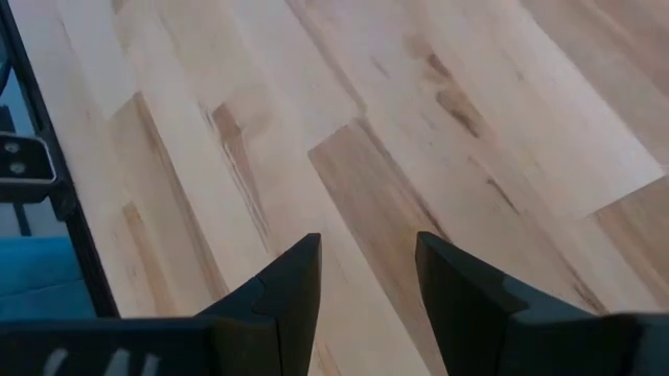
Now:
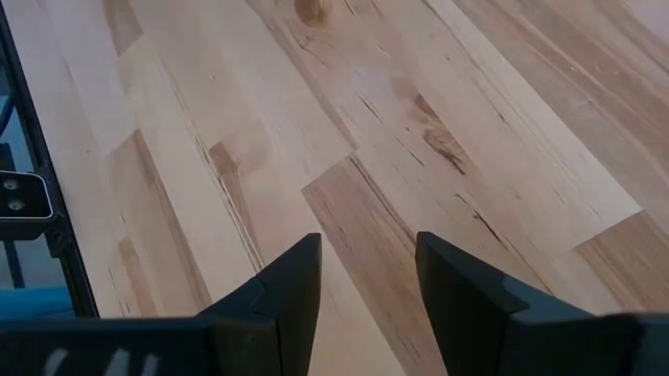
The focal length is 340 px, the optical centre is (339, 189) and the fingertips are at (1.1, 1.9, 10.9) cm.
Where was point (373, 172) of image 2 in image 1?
[382, 136]
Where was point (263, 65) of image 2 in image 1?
[267, 22]
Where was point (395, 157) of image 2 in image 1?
[405, 119]
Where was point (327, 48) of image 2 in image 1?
[334, 3]
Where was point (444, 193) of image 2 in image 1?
[456, 157]
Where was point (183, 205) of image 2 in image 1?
[186, 170]
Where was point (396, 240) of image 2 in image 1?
[405, 205]
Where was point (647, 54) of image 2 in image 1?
out of view
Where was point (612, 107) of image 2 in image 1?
[642, 64]
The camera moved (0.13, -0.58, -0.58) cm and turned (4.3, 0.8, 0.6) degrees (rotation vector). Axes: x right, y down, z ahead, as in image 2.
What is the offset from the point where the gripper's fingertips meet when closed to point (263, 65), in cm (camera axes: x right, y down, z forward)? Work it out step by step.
In image 1: (267, 22)
Lens distortion: small
With the camera's turn undone = (267, 22) rotated by (-4.3, -0.8, -0.6) degrees = (263, 53)
Shift in y = 53 - 65 = -12 px
Pixels from centre = 53 - 189 = -136 px
Depth = (focal length · move down - pixels from centre · move ahead) / shift = (340 · (-0.58) - (-136) · (-0.58)) / (-12) = (-197.2 - 78.88) / (-12) = -276.08 / (-12) = 23.0 cm
Right of the camera = (x - centre x) · depth / focal length = (263 - 339) · 23.0 / 340 = -5.1 cm
Down from the camera = (y - centre y) · depth / focal length = (65 - 189) · 23.0 / 340 = -8.4 cm
From the fingertips = (right, down, depth) - fingertips = (-5.1, -8.4, 23.0) - (1.1, 1.9, 10.9) = (-6.2, -10.3, 12.1) cm
Between the fingers? no
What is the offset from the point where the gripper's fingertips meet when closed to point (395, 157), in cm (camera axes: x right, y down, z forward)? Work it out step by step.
In image 1: (405, 119)
Lens distortion: small
With the camera's turn undone = (405, 119) rotated by (-4.3, -0.8, -0.6) degrees = (399, 145)
Shift in y = 145 - 157 = -12 px
Pixels from centre = 145 - 189 = -44 px
Depth = (focal length · move down - pixels from centre · move ahead) / shift = (340 · (-0.58) - (-44) · (-0.58)) / (-12) = (-197.2 - 25.52) / (-12) = -222.72 / (-12) = 18.6 cm
Right of the camera = (x - centre x) · depth / focal length = (395 - 339) · 18.6 / 340 = 3.1 cm
Down from the camera = (y - centre y) · depth / focal length = (157 - 189) · 18.6 / 340 = -1.8 cm
From the fingertips = (right, down, depth) - fingertips = (3.1, -1.8, 18.6) - (1.1, 1.9, 10.9) = (2.0, -3.7, 7.7) cm
Between the fingers? no
